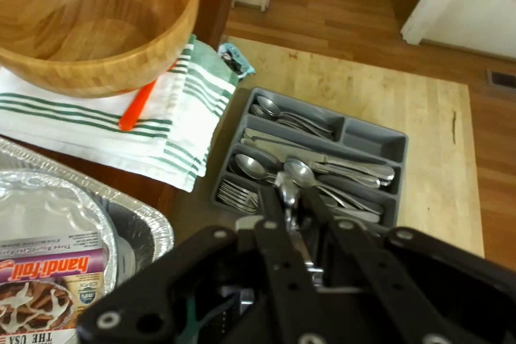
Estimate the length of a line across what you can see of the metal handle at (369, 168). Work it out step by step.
Real span ≈ 11.9 cm
Edges: (326, 158), (394, 174)
Apparent span = √((394 - 326)² + (174 - 158)²) = 70 px
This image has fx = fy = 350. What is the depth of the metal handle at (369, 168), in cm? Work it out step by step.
Distance = focal length · real span / apparent span = 350 · 11.9 / 70 = 59.5 cm
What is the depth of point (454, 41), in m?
2.02
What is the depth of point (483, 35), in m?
1.96
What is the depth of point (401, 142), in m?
0.65
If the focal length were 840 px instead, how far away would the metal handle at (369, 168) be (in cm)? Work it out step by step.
Distance = focal length · real span / apparent span = 840 · 11.9 / 70 = 142.8 cm
